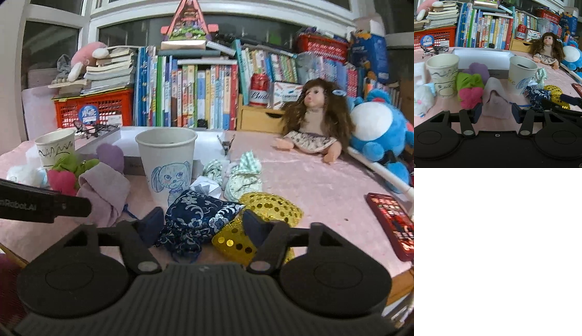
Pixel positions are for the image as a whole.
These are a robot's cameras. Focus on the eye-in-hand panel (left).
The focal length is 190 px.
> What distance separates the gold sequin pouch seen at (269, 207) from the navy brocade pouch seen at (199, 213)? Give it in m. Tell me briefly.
0.073 metres
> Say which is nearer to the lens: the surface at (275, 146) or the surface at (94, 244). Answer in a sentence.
Pretty sure it's the surface at (94, 244).
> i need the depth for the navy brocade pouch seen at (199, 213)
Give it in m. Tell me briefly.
Maybe 0.183 metres.
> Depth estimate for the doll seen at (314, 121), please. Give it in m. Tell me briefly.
Approximately 0.450 metres.
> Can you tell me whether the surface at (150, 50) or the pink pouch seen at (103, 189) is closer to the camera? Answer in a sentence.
The pink pouch seen at (103, 189) is nearer the lens.
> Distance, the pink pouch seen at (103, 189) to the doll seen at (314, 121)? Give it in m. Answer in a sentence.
That's roughly 0.502 metres.
